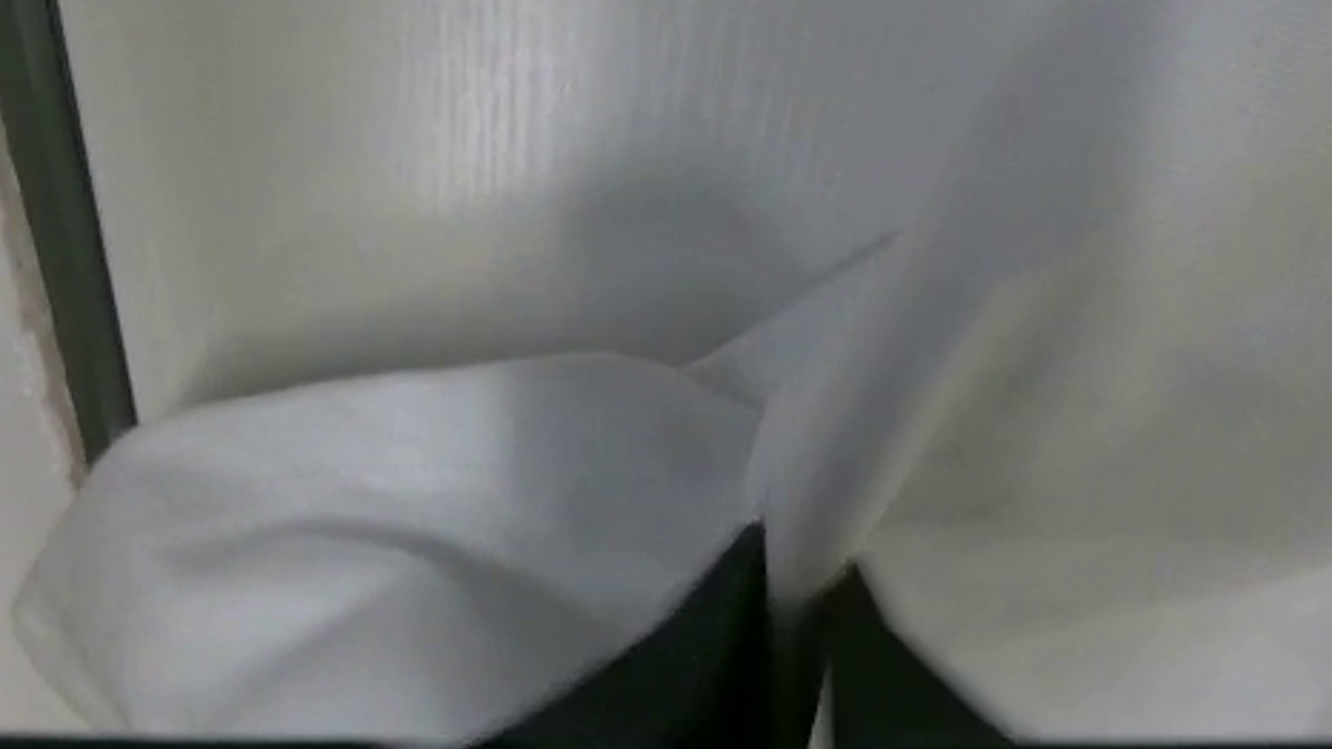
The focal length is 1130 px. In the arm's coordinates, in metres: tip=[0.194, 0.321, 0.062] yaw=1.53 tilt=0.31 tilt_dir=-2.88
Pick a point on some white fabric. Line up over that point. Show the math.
White fabric: pixel (1273, 393)
Going straight down, the gripper lands at: (822, 408)
Offset right in the image: about 0.072 m
Offset up in the image: about 0.001 m
Image right, in the arm's axes = (cos(yaw), sin(yaw)) = (cos(1.53), sin(1.53)) = (0.041, 0.999)
Image up, in the arm's axes = (-sin(yaw), cos(yaw)) = (-0.999, 0.041)
Move = offset right * image right + offset up * image up = 0.072 * (0.041, 0.999) + 0.001 * (-0.999, 0.041) = (0.002, 0.072) m
Target = tip + move = (0.194, 0.321) + (0.002, 0.072) = (0.196, 0.393) m
Distance to move = sqrt(0.002^2 + 0.072^2) = 0.072 m
Lined up before moving (within 0.02 m)? 0.072 >= 0.02, so no
